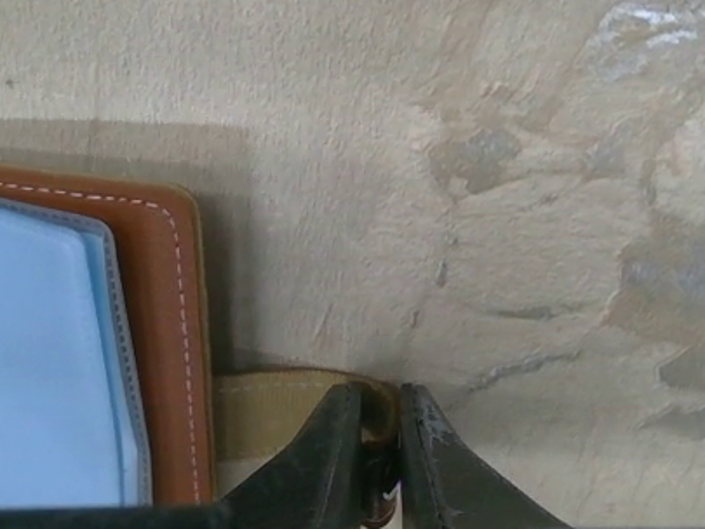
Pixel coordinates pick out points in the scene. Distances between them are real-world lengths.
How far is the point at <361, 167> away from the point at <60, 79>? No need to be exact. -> 6 cm
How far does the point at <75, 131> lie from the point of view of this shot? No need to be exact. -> 14 cm
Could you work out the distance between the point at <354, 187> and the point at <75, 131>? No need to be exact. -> 5 cm
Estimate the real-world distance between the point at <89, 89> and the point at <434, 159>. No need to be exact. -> 6 cm
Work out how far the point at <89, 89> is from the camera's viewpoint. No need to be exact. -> 14 cm
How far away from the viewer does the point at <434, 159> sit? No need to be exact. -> 13 cm
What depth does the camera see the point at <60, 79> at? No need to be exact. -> 14 cm
